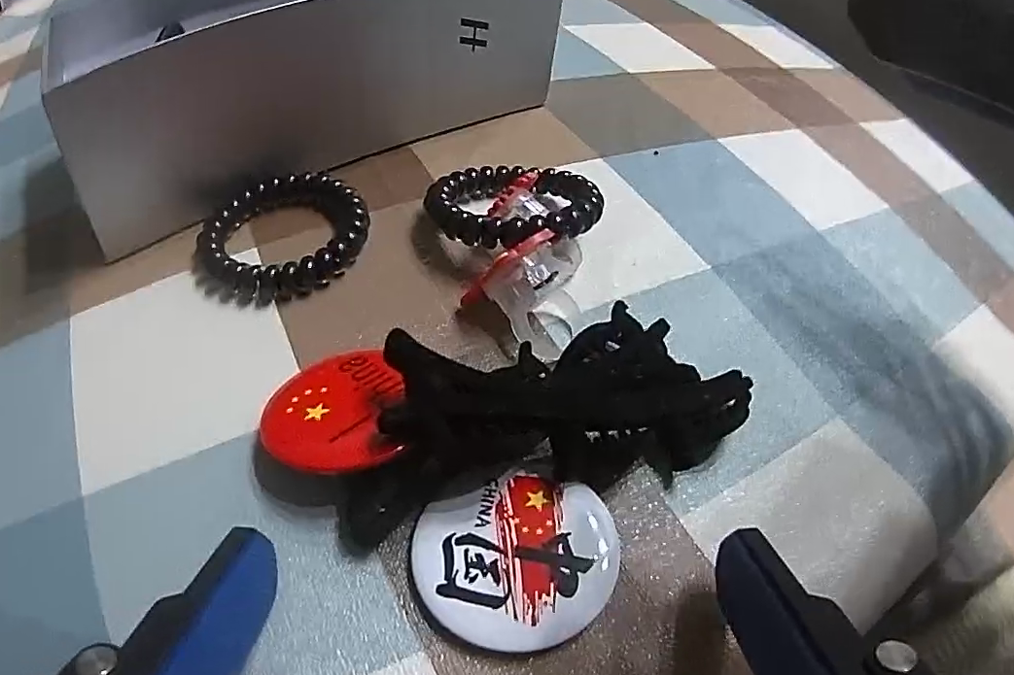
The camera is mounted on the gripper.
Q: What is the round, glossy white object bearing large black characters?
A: It is a round pin badge.
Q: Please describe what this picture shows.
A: The picture shows two black coiled bands, a red badge, a white badge, a black claw-like object and a small red and clear plastic item on a cloth-covered table, with a grey box behind them and gripper jaws in the foreground.
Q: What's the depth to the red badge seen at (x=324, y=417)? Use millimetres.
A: 122 millimeters
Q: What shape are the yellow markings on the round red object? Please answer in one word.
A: Stars
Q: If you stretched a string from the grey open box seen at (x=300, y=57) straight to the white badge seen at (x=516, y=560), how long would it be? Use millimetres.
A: 152 millimeters
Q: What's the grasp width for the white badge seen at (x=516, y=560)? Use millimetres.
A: 42 millimeters
